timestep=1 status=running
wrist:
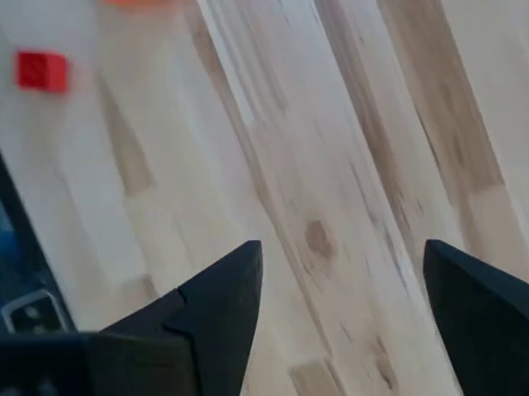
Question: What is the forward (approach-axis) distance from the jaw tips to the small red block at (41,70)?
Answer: ~230 millimeters

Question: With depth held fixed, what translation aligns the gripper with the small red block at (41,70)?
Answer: left by 234 millimeters and up by 39 millimeters

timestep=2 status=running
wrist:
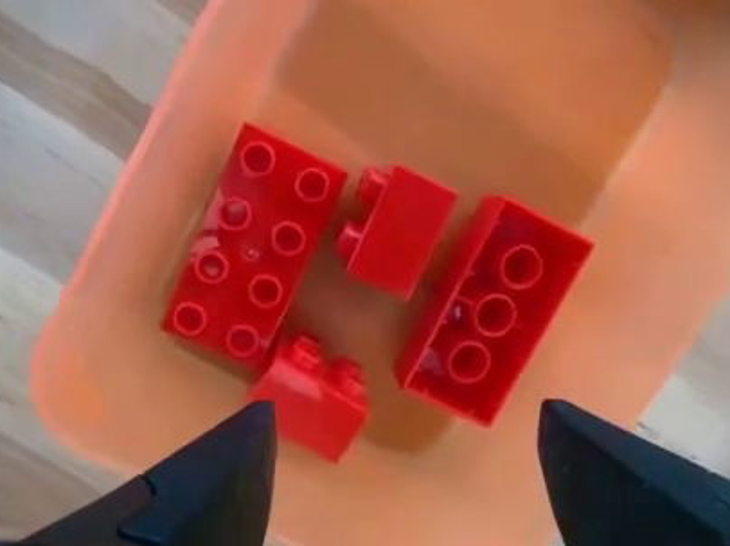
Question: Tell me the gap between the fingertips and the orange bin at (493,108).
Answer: ~117 millimeters

